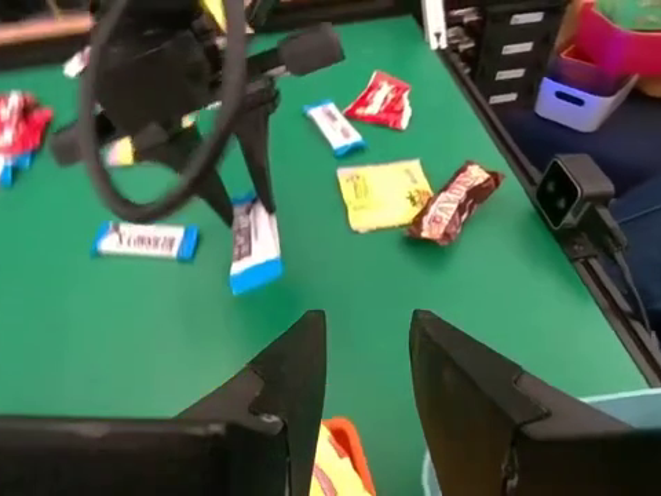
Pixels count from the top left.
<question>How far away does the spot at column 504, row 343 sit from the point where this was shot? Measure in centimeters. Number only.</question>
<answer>30.2</answer>
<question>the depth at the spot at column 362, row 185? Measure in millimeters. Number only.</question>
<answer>402</answer>
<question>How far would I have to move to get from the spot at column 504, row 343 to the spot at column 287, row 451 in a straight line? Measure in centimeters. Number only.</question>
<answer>27.4</answer>
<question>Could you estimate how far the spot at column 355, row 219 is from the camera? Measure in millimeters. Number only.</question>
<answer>379</answer>
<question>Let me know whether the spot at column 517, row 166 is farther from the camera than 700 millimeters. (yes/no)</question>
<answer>no</answer>
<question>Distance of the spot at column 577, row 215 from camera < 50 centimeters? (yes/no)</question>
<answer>yes</answer>
